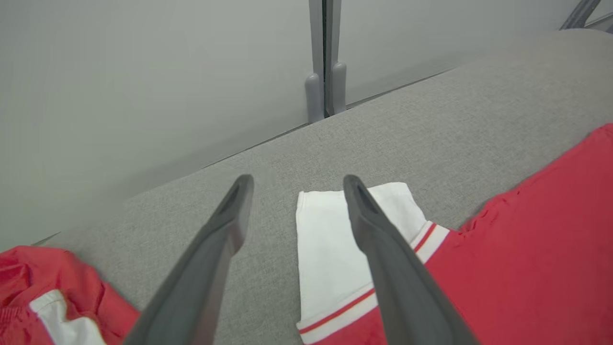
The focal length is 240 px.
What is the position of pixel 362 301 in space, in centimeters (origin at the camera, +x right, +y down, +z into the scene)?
(4.9, 11.7, 20.1)

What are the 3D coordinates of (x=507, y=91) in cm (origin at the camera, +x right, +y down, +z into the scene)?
(29.1, -10.8, 32.6)

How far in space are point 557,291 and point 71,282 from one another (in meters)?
0.453

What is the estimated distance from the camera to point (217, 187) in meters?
0.301

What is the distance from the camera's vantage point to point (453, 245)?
8.24 inches

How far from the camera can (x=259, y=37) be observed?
44.7 cm

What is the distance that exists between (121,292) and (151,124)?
1.173ft

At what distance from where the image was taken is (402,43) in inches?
24.02

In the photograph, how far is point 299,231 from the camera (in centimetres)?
24.3

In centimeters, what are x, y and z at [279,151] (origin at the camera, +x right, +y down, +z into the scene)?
(-3.5, -2.0, 32.2)

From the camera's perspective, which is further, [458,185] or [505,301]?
[458,185]

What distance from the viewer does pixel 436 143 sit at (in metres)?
0.287

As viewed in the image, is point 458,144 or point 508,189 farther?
point 458,144

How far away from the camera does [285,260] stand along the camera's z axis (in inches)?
9.11

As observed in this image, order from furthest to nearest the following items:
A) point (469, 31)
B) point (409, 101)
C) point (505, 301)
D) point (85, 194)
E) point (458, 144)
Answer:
point (469, 31) → point (85, 194) → point (409, 101) → point (458, 144) → point (505, 301)

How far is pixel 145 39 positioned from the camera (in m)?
0.371

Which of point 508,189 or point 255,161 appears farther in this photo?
point 255,161

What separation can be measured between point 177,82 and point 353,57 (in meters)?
0.411

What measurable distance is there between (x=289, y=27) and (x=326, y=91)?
0.225 meters

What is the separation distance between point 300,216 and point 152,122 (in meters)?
0.416

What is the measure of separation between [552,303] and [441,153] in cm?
16.7

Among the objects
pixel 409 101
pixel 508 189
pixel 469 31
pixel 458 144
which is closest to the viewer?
pixel 508 189

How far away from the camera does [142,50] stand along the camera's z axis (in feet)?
1.250
